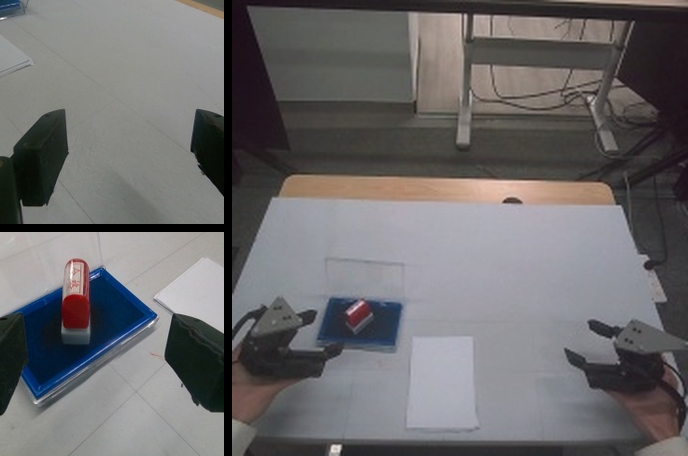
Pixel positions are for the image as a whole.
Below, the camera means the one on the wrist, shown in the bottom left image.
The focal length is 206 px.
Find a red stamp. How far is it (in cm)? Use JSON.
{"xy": [75, 303], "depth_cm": 14.0}
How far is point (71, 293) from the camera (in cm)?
13.6
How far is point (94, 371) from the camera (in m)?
0.181
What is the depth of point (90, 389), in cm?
17.2
